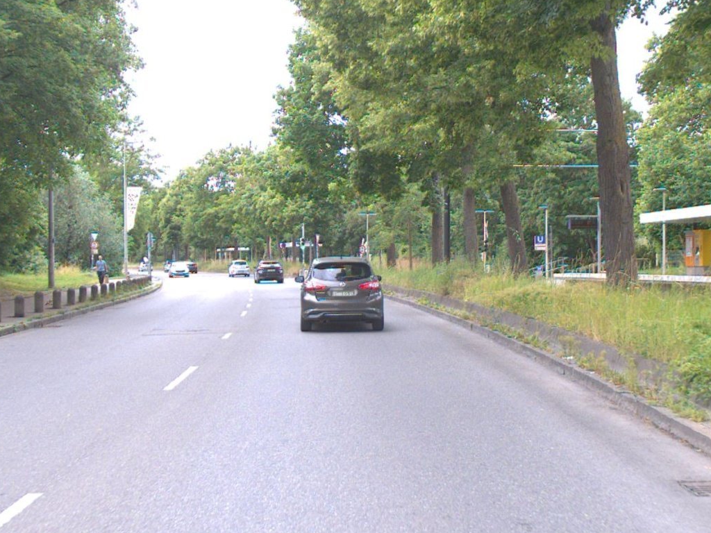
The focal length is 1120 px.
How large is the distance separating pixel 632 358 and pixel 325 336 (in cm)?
1008

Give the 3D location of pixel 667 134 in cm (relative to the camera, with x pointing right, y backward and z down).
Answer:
(1761, -6292, -711)

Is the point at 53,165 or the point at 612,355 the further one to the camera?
the point at 53,165

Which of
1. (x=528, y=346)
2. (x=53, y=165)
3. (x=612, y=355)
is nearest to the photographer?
(x=612, y=355)

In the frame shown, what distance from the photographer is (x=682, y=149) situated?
206 feet

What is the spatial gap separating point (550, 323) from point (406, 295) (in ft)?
69.4

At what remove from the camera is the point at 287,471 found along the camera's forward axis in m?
8.27

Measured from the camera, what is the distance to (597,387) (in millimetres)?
13216

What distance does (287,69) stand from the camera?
64.0 metres

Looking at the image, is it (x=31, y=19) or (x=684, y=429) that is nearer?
(x=684, y=429)

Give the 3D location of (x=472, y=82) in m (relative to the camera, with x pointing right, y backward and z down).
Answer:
(1.86, -17.74, -2.79)

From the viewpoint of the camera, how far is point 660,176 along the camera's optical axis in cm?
6203

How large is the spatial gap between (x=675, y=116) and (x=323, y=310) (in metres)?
51.4

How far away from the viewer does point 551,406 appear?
38.6 ft

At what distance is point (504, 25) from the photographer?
1378 cm

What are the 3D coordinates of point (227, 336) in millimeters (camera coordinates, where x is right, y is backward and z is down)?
(-2611, -22937, 1362)

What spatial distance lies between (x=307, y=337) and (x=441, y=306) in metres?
8.56

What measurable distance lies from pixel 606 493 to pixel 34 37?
2317cm

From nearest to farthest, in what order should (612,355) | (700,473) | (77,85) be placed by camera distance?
(700,473), (612,355), (77,85)

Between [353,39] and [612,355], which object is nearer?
[612,355]

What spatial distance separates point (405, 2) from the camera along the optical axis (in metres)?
11.8

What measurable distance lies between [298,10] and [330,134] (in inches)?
1495

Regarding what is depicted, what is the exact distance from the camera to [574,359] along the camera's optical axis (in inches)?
607
